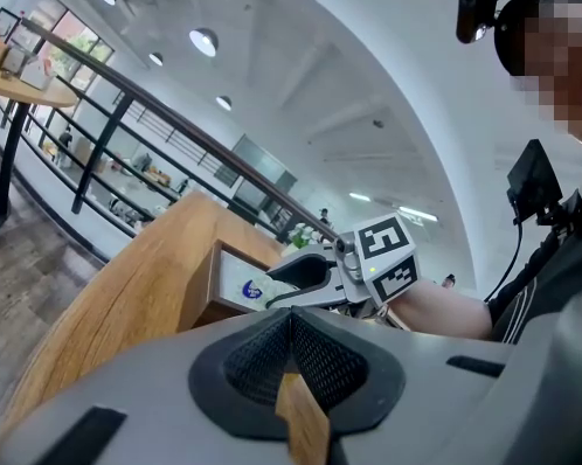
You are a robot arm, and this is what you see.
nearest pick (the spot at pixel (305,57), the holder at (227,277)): holder at (227,277)
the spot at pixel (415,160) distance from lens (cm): 359.6
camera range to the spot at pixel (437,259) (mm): 4823
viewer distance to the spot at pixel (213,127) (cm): 554.0
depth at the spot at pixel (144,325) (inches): 6.9
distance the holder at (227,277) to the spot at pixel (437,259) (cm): 674.2
